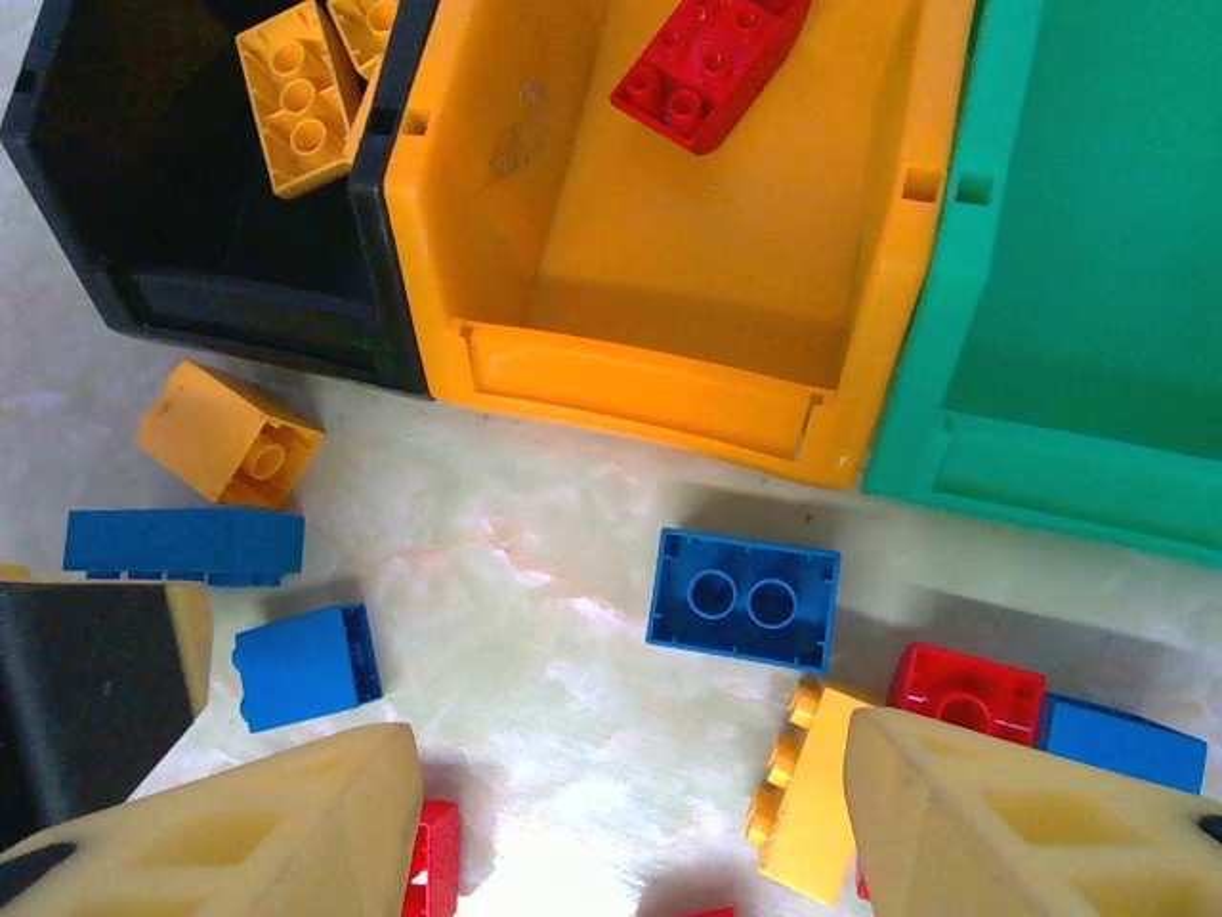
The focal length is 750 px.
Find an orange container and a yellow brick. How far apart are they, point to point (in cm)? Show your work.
Orange container: pixel (604, 277), depth ≈ 23.8 cm
Yellow brick: pixel (214, 428), depth ≈ 22.9 cm
Offset across the image ≈ 13.0 cm
Depth offset = 23.8 − 22.9 = 0.9 cm
Straight-line distance = √(offset across the image² + depth offset²) = √(13.0² + 0.9²) = 13.0 cm
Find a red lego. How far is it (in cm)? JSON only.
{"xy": [982, 696], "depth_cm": 18.4}
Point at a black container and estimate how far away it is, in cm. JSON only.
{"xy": [128, 138], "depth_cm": 22.7}
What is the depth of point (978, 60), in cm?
14.9
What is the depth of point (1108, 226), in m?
0.21
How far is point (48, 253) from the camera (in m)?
0.29
